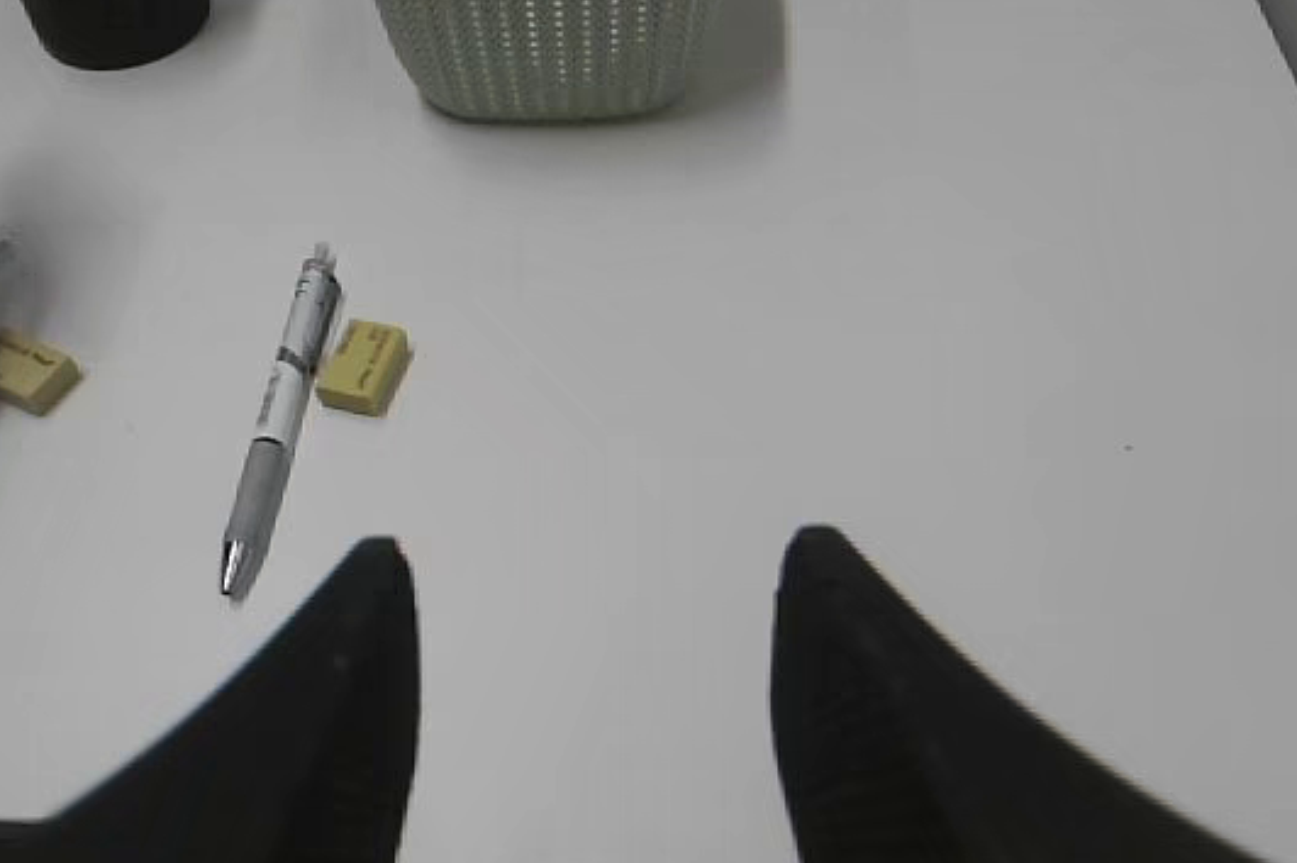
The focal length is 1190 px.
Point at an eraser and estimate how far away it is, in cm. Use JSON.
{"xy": [25, 371], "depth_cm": 40.8}
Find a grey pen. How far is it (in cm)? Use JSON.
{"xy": [318, 296], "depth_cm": 43.0}
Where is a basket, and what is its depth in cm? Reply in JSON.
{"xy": [496, 28], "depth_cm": 44.7}
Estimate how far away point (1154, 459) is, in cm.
39.2
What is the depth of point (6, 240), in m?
0.461
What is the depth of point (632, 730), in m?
0.339
